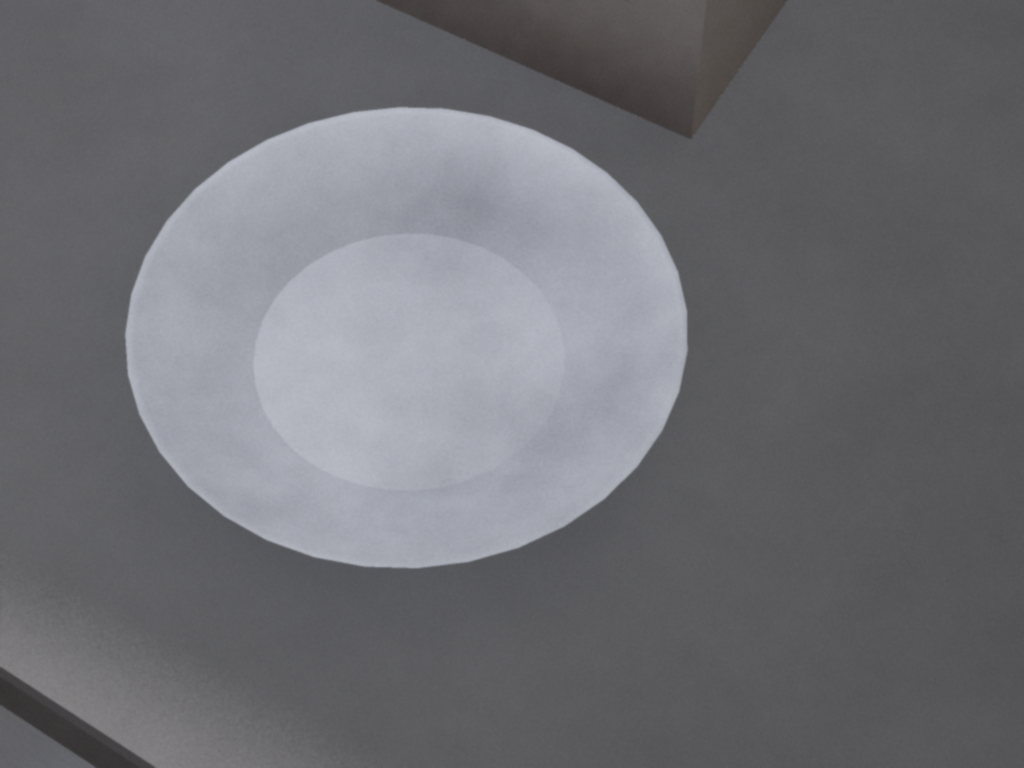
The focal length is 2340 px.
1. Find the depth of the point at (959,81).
The point at (959,81) appears at a camera distance of 32.5 inches.
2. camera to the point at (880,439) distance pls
The estimated depth of the point at (880,439) from the camera is 29.2 inches.
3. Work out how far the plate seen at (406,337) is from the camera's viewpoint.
From where the picture was taken, the plate seen at (406,337) is about 29.8 inches away.
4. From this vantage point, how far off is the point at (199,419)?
The point at (199,419) appears at a camera distance of 28.6 inches.
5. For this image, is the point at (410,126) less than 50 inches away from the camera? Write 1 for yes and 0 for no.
1
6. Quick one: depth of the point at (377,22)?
In camera coordinates, the point at (377,22) has a depth of 33.0 inches.
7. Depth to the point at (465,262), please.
As far as I can tell, the point at (465,262) is 30.5 inches from the camera.
